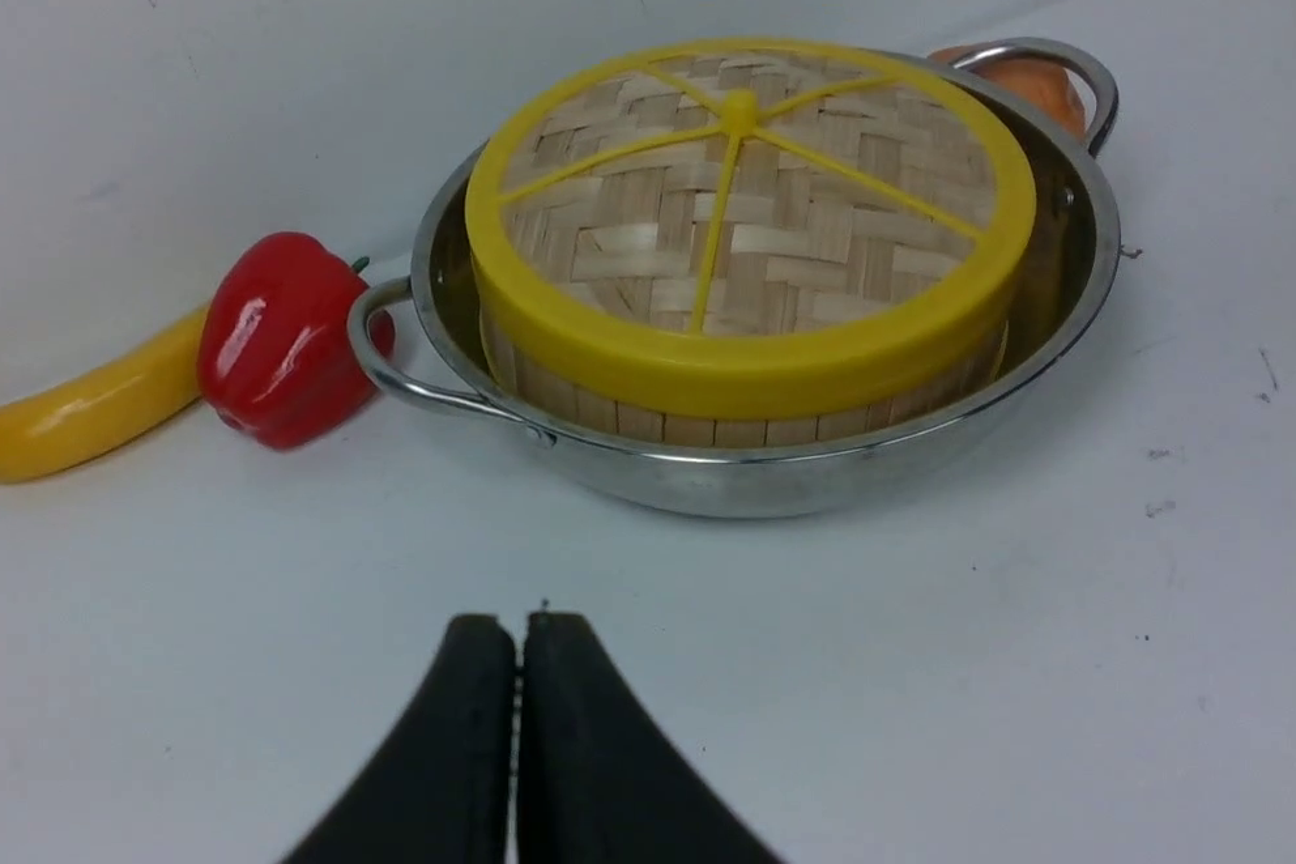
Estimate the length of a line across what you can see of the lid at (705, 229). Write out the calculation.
Physical span ≈ 20.8 cm
Opposite edges: (468, 229), (1030, 229)
Span in pixels = 1030 - 468 = 562 px
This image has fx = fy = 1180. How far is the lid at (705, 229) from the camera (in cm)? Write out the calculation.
Distance from the camera = focal length × physical span / span in pixels = 1180 × 20.8 / 562 = 43.7 cm
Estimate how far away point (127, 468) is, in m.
0.544
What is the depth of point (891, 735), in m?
0.389
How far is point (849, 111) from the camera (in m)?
0.479
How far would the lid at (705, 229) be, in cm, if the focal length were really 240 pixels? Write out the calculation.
Distance from the camera = focal length × physical span / span in pixels = 240 × 20.8 / 562 = 8.9 cm
